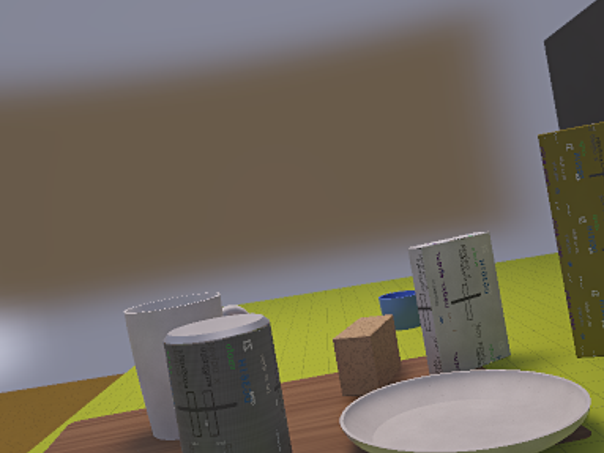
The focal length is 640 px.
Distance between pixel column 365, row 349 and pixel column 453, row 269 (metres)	0.116
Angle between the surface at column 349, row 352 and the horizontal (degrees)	90
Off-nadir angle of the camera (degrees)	89
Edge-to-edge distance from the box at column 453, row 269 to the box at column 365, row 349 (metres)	0.039
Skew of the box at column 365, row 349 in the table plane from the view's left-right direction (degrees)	69
